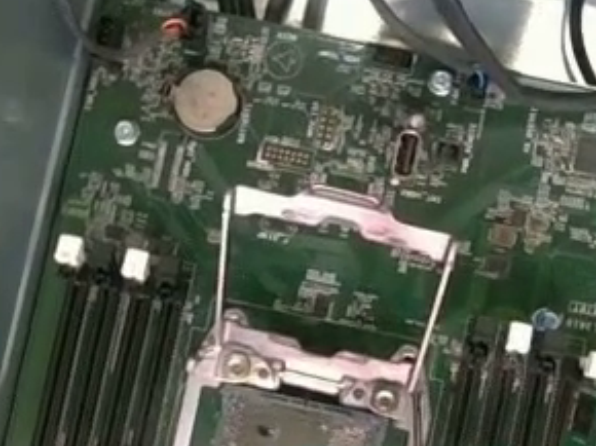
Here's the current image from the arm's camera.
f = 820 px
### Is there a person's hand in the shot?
No, there's no hand in view.

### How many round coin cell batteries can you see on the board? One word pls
One

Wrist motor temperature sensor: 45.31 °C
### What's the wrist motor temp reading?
The wrist motor temperature reads 45.31 °C.

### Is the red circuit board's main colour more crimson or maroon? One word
Green

### Depth of the spot at pixel 325,253 from the viewer? Report lengths in inches.
10.1

### Estimate the distance from the camera to pixel 183,171. Report lengths in inches.
10.3

